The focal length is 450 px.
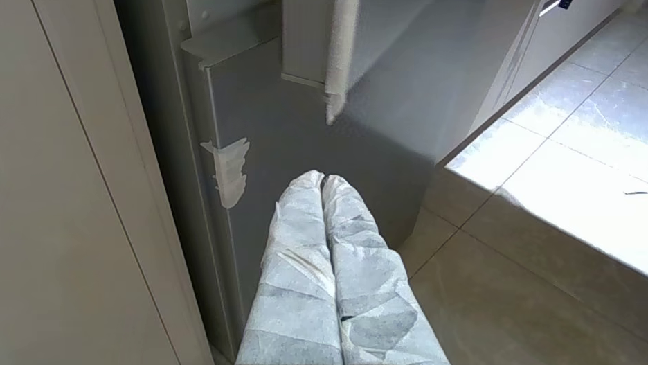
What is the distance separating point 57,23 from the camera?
0.345 m

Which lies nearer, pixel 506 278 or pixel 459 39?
pixel 459 39

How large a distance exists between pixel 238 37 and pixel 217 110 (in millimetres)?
72

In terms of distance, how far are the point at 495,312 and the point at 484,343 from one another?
0.304ft

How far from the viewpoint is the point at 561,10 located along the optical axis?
4.993ft

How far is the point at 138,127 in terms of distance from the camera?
1.516ft

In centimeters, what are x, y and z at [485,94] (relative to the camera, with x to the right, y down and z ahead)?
(46.3, -25.3, 138.0)

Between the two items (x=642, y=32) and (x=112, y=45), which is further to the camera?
(x=642, y=32)

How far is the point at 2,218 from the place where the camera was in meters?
0.378

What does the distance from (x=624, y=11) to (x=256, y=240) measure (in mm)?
2415

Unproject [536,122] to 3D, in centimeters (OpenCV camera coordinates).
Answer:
(74.1, -20.6, 167.8)

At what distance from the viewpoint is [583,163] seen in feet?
5.064

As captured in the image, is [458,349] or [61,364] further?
[458,349]

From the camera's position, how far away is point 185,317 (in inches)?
28.17

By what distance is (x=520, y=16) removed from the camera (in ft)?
4.098

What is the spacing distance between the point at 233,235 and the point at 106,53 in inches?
10.39

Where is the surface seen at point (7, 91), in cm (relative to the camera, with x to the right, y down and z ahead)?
(-24.9, -7.3, 33.5)

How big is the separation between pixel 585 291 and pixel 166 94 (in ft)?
3.820

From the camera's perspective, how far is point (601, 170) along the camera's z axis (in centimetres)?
152.2

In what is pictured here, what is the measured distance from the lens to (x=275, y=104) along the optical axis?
1.637ft

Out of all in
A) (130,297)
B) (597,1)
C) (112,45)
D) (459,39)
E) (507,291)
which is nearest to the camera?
(112,45)

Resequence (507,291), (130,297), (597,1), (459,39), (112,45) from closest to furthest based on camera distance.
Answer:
(112,45) → (130,297) → (459,39) → (507,291) → (597,1)

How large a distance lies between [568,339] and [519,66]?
2.763 ft
